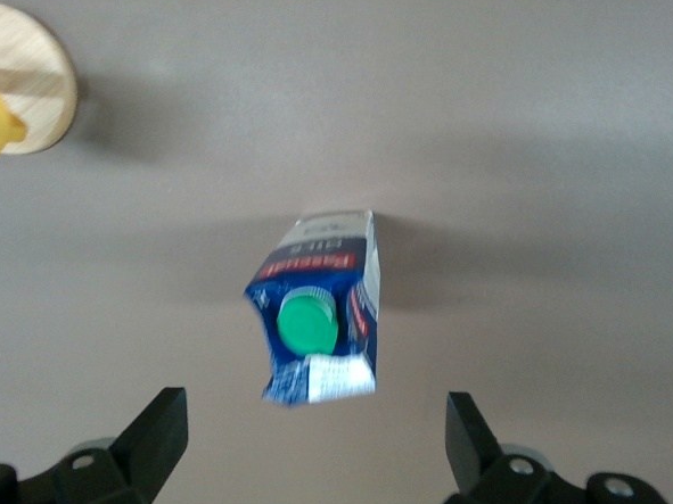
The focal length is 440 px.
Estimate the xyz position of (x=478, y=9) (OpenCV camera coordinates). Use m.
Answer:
(0.120, -0.204, 0.365)

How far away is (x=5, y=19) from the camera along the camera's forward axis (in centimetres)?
38.1

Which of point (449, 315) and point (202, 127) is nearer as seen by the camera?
point (202, 127)

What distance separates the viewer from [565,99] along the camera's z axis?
0.378m

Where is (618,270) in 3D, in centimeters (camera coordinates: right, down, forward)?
(27.0, 1.7, 41.3)

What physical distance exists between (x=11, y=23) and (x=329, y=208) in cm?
31.6

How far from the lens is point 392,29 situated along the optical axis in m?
0.375

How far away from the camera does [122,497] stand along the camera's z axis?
0.086 metres

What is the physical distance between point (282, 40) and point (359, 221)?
0.172 meters

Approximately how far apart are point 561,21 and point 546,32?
1.5 centimetres

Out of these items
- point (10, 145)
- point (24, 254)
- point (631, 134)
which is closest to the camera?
point (631, 134)

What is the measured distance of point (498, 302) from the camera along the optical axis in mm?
431

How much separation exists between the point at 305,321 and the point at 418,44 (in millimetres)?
273

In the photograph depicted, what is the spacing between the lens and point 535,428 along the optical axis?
1.526 feet

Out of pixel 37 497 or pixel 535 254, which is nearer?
pixel 37 497

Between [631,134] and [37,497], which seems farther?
[631,134]

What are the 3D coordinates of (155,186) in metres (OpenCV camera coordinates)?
(-0.175, -0.064, 0.428)

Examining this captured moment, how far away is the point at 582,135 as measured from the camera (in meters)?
0.385

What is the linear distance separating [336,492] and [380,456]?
0.072 meters

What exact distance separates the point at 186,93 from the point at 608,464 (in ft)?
1.891

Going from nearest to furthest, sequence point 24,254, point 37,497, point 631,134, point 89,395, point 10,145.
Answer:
point 37,497
point 631,134
point 10,145
point 24,254
point 89,395

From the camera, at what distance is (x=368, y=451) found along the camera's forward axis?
0.490 metres

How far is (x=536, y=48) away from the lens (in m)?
0.369
